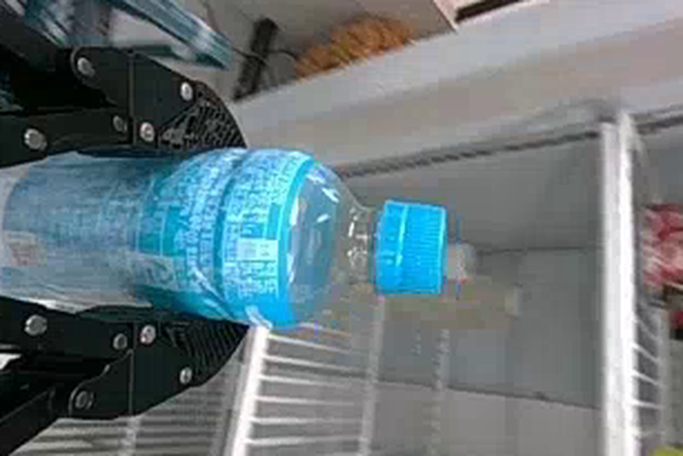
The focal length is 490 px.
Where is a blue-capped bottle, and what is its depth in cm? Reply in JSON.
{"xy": [225, 234], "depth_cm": 13.8}
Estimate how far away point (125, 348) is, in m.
0.120
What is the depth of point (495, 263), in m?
0.674
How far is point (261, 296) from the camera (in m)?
0.137
